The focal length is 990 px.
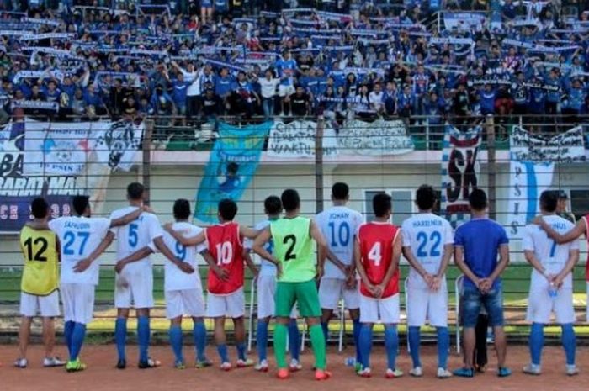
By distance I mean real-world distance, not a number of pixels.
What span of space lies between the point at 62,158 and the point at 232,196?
12.2ft

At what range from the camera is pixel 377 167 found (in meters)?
22.3

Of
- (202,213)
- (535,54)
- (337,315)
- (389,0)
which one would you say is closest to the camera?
(337,315)

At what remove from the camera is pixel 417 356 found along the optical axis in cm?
1081

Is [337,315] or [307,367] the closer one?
[307,367]

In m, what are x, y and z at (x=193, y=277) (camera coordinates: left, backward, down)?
(1.16, -11.34, 0.93)

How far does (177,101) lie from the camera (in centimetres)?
2516

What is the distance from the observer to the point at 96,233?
11.2 m

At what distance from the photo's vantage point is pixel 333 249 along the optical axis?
37.1 feet

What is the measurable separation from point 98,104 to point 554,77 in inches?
466

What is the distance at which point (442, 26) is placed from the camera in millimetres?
32625

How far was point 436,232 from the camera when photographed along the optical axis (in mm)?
10758

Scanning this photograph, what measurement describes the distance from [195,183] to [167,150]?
108cm

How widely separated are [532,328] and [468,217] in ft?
17.3

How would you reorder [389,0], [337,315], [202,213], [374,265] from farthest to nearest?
[389,0]
[202,213]
[337,315]
[374,265]

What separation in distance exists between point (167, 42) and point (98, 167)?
10715 mm

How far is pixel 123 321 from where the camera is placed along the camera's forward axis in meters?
11.3

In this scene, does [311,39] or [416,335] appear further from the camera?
[311,39]

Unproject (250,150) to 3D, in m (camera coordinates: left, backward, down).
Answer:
(0.83, -18.56, -0.83)

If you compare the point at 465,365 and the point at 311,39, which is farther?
the point at 311,39

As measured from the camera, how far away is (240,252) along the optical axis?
445 inches

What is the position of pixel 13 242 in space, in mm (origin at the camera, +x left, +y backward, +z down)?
(5994, -21188, 1006)

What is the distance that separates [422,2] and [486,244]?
24686 mm
